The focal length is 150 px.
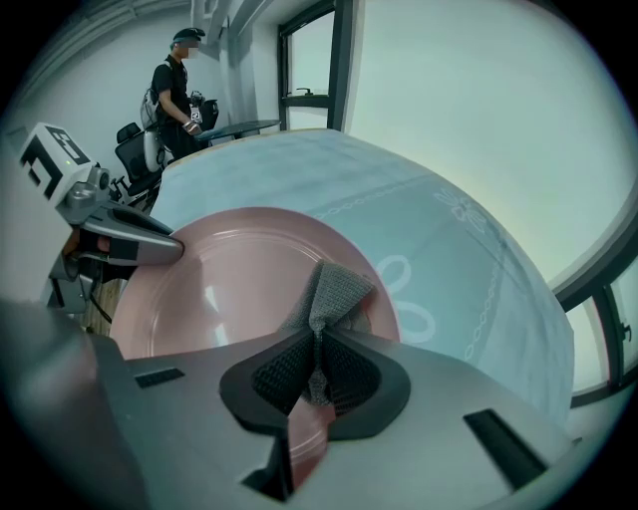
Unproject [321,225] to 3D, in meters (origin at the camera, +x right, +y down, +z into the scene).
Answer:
(0.003, -0.029, 0.153)

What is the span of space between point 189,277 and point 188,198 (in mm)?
200

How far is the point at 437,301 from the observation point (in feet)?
0.462

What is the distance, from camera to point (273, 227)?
16.5cm

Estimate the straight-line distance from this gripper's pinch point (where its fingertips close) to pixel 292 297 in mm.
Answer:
38

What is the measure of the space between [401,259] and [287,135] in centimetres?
63.4

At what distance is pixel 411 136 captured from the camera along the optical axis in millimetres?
603

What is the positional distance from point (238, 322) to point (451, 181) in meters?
0.932

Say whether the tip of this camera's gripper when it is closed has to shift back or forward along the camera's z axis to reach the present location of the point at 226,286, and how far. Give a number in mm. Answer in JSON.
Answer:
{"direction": "forward", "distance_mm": 33}

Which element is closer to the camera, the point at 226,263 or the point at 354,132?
the point at 226,263

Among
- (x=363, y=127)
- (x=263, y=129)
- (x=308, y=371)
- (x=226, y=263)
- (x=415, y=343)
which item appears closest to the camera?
(x=308, y=371)

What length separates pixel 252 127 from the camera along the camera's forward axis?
3.187 ft

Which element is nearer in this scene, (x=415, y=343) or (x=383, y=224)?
(x=415, y=343)

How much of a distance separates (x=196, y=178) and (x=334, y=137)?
0.514 meters

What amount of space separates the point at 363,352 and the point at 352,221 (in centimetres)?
17.2

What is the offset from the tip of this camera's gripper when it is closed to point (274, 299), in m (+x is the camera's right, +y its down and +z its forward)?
(-0.035, -0.010, 0.030)

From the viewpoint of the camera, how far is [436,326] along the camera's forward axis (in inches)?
4.90

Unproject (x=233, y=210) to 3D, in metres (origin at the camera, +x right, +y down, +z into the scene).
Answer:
(-0.095, -0.049, 0.153)

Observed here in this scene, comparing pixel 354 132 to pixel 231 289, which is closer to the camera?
pixel 231 289

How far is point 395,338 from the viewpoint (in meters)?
0.095

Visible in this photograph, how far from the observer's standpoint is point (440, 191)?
1.006ft

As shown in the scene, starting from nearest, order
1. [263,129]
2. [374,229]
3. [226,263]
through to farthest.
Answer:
[226,263]
[374,229]
[263,129]

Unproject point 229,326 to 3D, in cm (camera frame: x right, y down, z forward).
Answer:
(-8.1, 6.7, 11.9)

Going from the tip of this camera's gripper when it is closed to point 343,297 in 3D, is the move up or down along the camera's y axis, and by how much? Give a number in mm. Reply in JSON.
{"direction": "up", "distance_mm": 20}

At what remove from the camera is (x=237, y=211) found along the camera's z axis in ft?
0.509

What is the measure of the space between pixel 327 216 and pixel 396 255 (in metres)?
0.106

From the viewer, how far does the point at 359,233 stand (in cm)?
19.4
